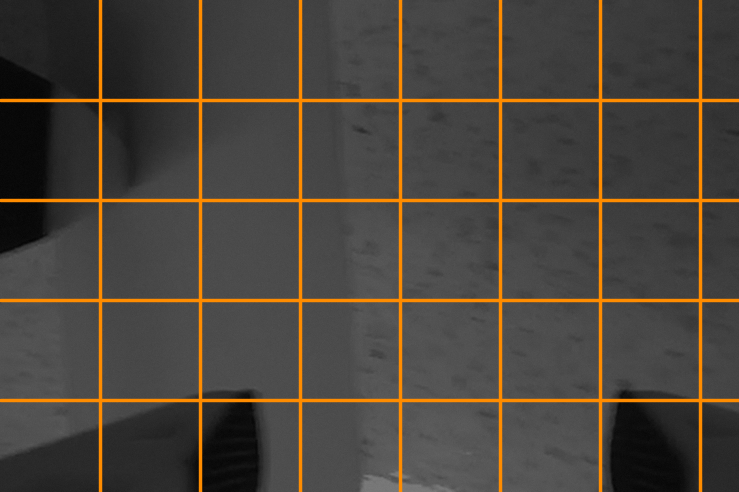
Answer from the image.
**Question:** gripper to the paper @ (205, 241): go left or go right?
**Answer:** left

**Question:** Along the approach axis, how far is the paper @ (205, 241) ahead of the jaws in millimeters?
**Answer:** 105 mm

